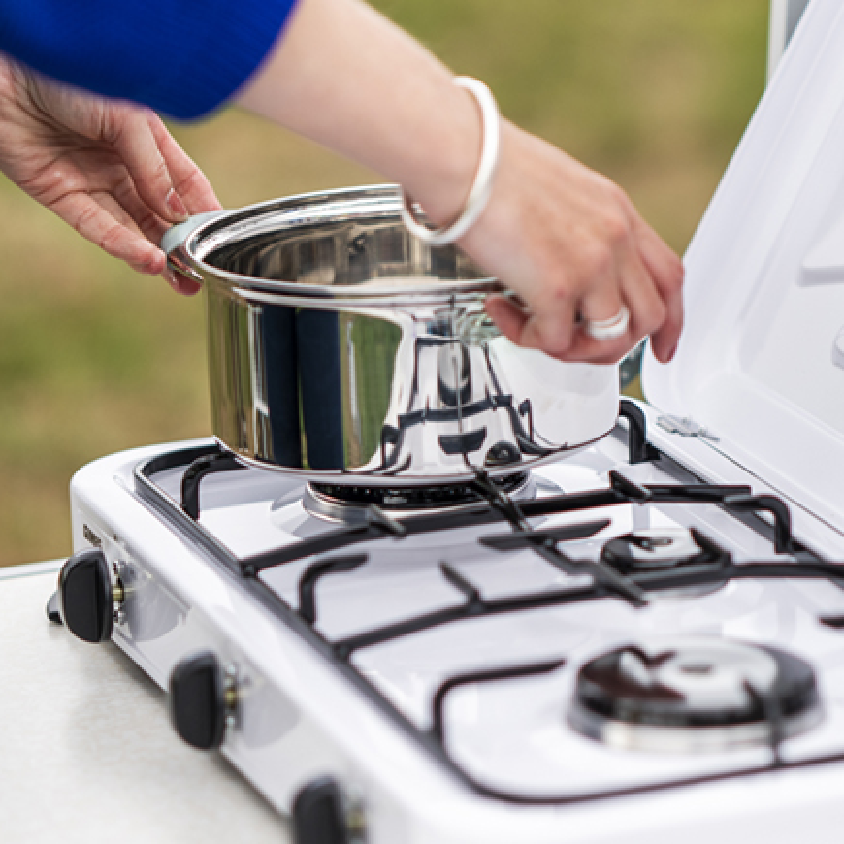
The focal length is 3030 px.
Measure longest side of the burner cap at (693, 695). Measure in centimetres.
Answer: It measures roughly 9.0cm.
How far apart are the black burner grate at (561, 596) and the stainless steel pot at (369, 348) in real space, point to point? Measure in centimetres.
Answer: 14.2cm
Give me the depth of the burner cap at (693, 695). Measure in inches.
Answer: About 44.9in from the camera.
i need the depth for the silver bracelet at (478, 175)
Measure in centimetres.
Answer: Depth: 122.8cm.
